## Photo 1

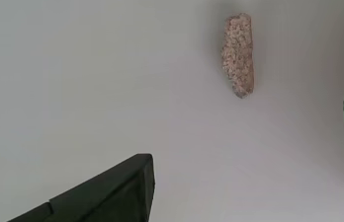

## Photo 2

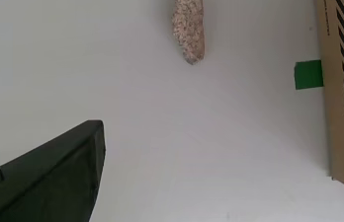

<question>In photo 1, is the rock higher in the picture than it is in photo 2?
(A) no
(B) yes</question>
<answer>A</answer>
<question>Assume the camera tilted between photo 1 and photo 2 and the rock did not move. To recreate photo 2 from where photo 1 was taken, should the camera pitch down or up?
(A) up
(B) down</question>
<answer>B</answer>
